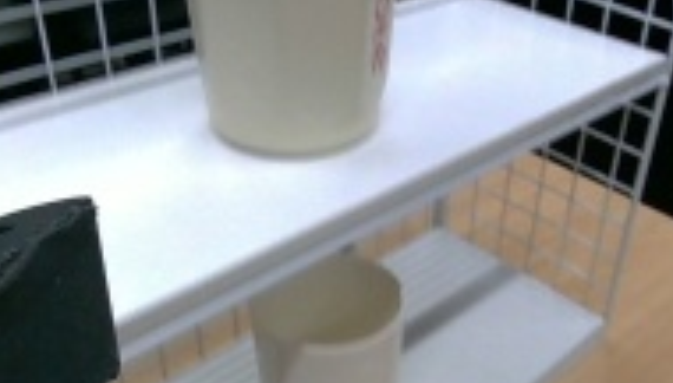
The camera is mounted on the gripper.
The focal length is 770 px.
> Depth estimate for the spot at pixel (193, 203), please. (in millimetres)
I'd say 276 millimetres.
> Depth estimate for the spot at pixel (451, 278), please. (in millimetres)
I'd say 531 millimetres.
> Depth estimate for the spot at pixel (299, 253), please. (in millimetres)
I'd say 261 millimetres.
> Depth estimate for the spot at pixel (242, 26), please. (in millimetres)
I'd say 274 millimetres.
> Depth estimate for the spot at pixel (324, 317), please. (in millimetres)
I'd say 364 millimetres.
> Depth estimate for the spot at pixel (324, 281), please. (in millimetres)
I'd say 365 millimetres.
